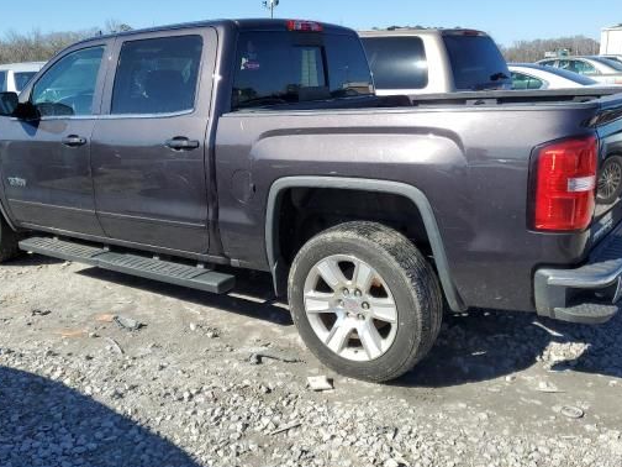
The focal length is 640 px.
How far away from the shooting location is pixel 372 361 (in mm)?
3482

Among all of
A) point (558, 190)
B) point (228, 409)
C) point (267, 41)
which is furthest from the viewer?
point (267, 41)

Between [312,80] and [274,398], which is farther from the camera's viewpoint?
[312,80]

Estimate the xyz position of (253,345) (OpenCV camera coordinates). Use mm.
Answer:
(-366, 710, 4087)

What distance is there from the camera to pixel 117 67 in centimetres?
444

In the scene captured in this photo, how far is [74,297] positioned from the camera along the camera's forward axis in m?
5.03

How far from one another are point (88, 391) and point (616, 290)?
274 centimetres

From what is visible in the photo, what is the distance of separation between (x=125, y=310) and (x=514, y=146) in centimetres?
311

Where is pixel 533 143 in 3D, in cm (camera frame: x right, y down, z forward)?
(98, -40, 282)

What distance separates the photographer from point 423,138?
3.09 m

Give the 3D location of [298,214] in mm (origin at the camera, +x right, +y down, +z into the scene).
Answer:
(-80, -118, 3919)

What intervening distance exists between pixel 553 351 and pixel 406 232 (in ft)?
3.81

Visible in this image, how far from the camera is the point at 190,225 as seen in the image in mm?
4084

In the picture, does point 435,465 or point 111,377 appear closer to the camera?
point 435,465

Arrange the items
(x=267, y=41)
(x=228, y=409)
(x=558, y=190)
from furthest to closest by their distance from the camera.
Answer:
(x=267, y=41)
(x=228, y=409)
(x=558, y=190)

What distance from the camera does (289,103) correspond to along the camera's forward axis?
13.8 feet

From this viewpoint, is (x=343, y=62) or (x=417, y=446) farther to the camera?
(x=343, y=62)

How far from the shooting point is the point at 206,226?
401 centimetres

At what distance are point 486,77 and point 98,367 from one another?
17.6 ft

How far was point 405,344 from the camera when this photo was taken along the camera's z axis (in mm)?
3345

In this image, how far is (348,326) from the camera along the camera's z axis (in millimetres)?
3572

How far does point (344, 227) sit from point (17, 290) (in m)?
3.11

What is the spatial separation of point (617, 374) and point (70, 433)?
9.57ft
